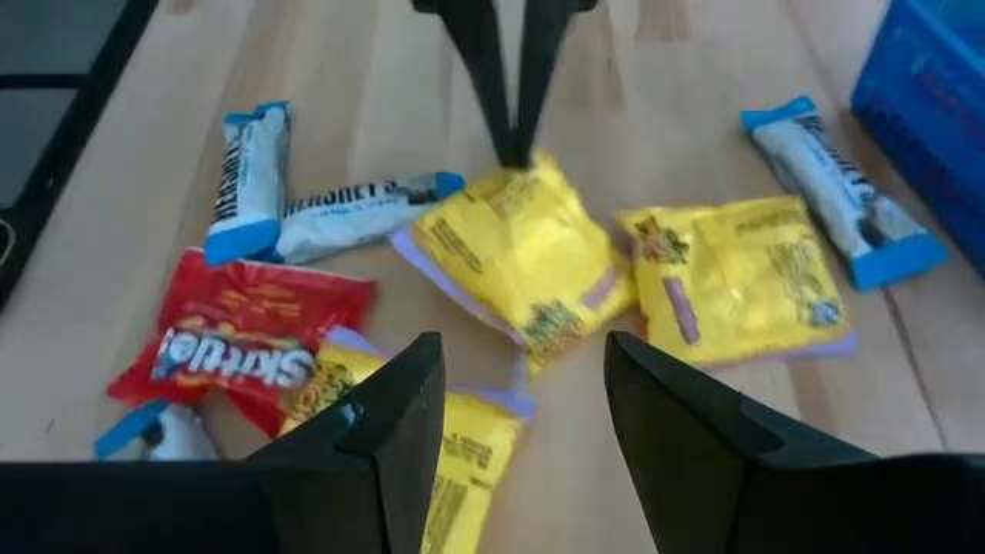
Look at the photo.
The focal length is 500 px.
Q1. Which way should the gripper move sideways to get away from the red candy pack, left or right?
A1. Right

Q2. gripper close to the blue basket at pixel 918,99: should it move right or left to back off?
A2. Left

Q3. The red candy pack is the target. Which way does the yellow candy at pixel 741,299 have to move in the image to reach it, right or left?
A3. Left

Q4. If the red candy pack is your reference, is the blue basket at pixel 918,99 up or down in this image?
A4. Up

